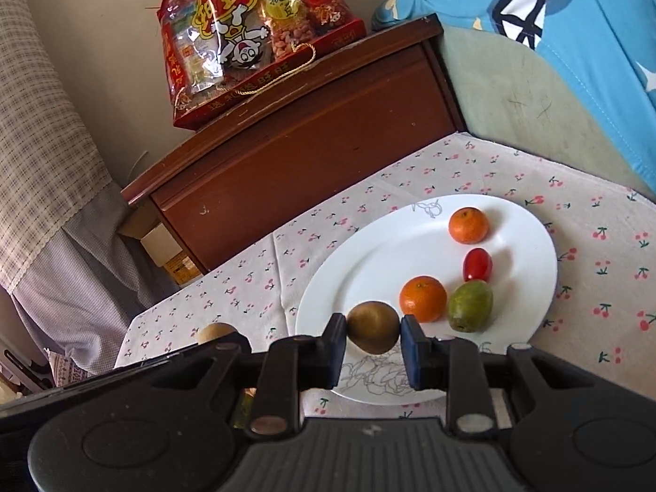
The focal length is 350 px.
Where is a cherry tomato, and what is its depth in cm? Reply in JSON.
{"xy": [479, 264], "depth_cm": 22.9}
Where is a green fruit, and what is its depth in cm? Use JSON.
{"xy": [468, 308], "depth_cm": 19.6}
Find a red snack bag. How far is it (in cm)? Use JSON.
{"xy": [246, 11], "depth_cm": 48.5}
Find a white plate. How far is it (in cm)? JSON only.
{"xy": [408, 243], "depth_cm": 31.1}
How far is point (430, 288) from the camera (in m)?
0.222
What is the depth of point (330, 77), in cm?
39.3
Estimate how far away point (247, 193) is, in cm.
45.5
